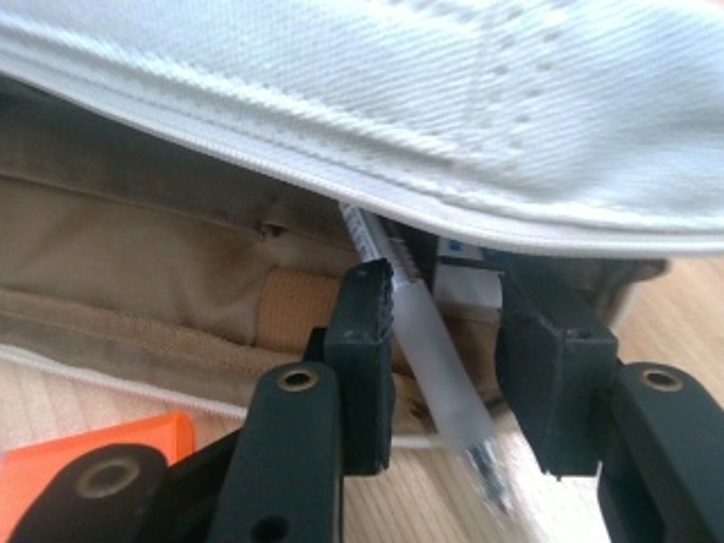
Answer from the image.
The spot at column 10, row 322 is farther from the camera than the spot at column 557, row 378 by 65 millimetres.
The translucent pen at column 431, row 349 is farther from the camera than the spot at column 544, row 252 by 31 millimetres.
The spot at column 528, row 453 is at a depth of 120 millimetres.
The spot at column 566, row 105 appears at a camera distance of 59 millimetres.
